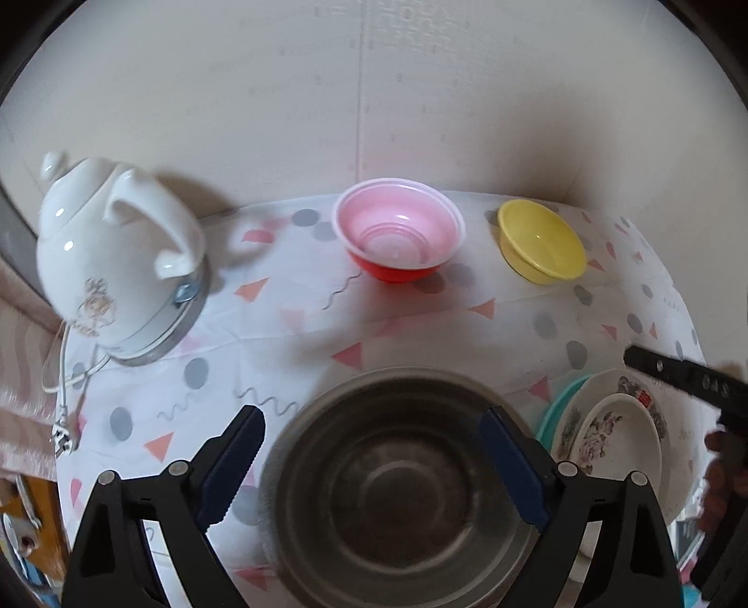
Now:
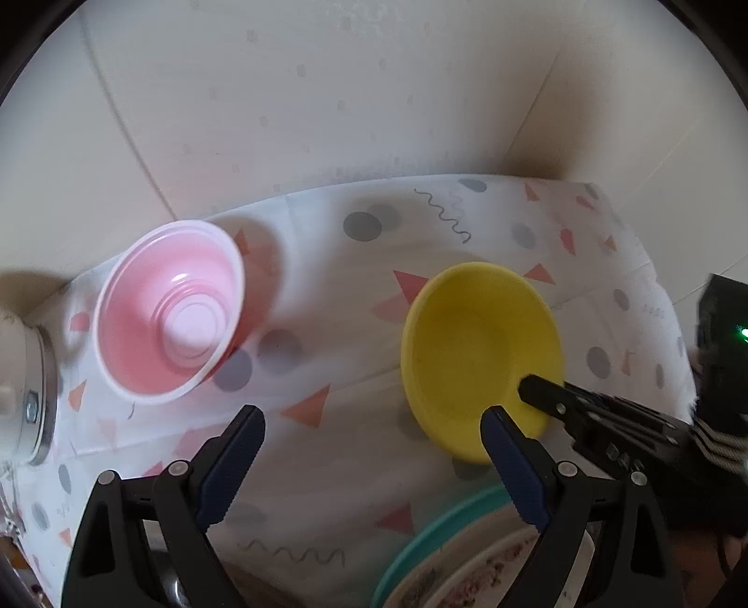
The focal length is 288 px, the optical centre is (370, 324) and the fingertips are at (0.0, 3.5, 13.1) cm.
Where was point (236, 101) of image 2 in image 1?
[434, 119]
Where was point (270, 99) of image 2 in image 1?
[452, 125]
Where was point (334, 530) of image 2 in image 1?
[505, 391]
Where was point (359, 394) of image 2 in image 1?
[512, 306]
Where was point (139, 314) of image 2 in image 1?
[351, 232]
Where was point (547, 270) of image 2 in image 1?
[599, 263]
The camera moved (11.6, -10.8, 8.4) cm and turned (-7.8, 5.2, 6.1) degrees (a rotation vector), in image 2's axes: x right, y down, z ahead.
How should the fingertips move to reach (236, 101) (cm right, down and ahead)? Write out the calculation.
In image 1: (434, 119)
Lens distortion: too large to triangulate
Estimated depth ≈ 13.9 cm
Right of the camera ≈ -9.4 cm
Down from the camera ≈ -15.6 cm
Offset = (right, down, depth) - fingertips = (-9.4, -15.6, 13.9) - (0.0, 3.5, 13.1) = (-9.4, -19.1, 0.8) cm
Between the fingers? no
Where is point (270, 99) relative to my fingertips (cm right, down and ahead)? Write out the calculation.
In image 1: (452, 125)
Lens distortion: too large to triangulate
Estimated depth ≈ 14.9 cm
Right of the camera ≈ -7.1 cm
Down from the camera ≈ -16.1 cm
Offset = (right, down, depth) - fingertips = (-7.1, -16.1, 14.9) - (0.0, 3.5, 13.1) = (-7.1, -19.6, 1.8) cm
Between the fingers? no
